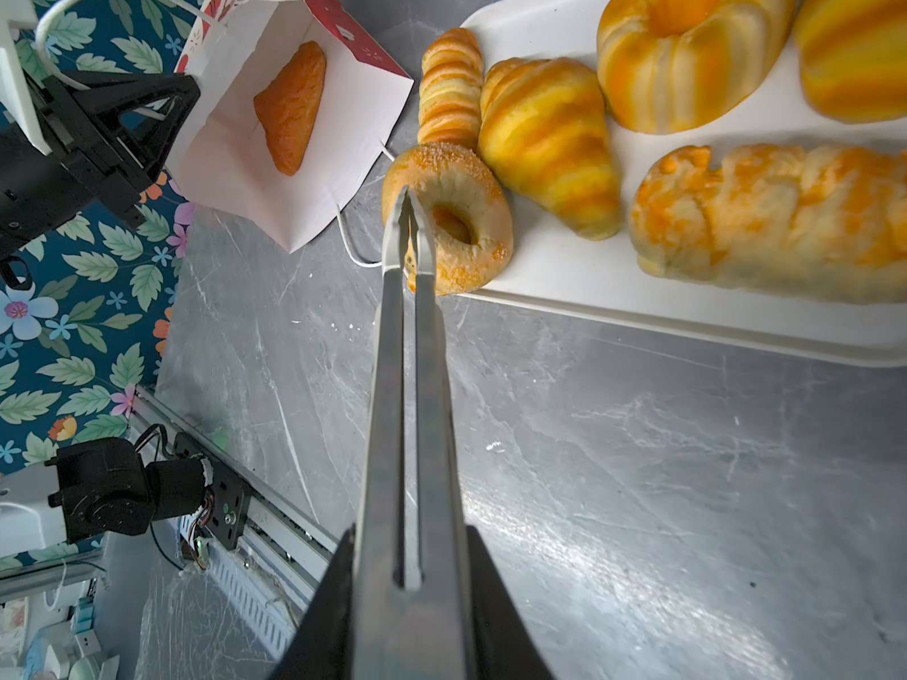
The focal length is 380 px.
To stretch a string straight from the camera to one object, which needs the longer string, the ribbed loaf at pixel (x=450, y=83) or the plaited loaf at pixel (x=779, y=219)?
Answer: The ribbed loaf.
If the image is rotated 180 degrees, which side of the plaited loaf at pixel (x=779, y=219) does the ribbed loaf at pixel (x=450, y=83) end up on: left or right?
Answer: Right.
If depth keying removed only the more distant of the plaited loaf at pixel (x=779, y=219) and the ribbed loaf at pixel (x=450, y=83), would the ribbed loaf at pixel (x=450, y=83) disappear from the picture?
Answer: Yes.
